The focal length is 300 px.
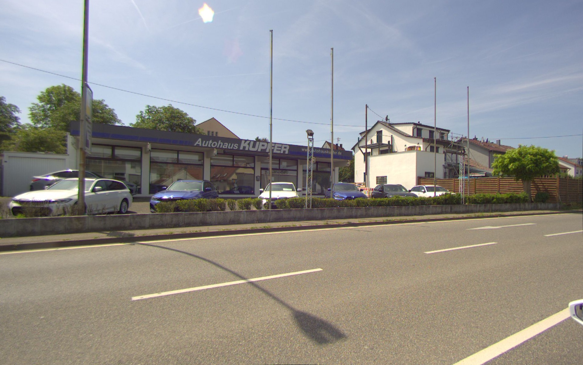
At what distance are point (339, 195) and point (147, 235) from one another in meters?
10.0

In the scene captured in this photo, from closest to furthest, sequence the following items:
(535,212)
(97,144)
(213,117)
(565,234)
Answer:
(565,234) → (535,212) → (97,144) → (213,117)

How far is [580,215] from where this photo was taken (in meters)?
15.7

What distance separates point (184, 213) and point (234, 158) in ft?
46.3

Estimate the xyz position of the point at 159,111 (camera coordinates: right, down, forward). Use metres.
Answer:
(-19.18, -10.05, 42.74)

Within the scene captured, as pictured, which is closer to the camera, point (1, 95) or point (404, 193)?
point (404, 193)

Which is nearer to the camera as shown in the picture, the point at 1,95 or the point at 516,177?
the point at 516,177

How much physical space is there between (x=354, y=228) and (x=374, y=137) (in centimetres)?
3398

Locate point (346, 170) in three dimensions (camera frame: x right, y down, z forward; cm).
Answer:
(819, -212, 4687)

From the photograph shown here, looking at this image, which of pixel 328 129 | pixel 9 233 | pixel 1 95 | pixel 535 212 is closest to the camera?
pixel 9 233

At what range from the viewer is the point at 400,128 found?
39.1 m

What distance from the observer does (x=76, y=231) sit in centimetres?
767

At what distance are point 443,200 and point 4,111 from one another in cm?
4548

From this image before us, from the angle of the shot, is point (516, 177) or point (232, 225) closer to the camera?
point (232, 225)

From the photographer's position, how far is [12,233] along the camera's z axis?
24.3 ft

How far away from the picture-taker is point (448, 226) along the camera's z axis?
10.7 metres

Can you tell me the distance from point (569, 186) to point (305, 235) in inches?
987

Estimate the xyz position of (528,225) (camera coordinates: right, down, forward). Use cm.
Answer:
(880, 148, 1122)

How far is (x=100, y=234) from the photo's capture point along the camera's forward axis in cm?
733

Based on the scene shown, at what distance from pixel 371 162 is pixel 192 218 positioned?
2947 centimetres

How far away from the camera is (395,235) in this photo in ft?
28.8

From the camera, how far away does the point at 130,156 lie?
1948 cm

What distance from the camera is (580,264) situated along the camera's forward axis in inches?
232
